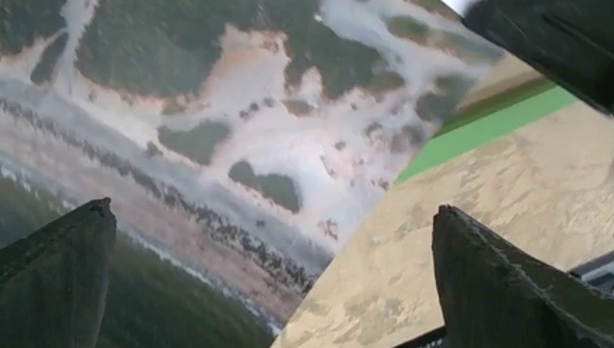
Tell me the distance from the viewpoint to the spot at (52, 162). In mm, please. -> 245 millimeters
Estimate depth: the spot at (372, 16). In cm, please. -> 28.0 centimeters
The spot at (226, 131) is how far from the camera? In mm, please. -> 276 millimeters
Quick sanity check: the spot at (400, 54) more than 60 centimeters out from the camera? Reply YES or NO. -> NO
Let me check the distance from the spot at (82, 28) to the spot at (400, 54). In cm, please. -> 14.5 centimeters
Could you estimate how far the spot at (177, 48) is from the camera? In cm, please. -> 25.2 centimeters
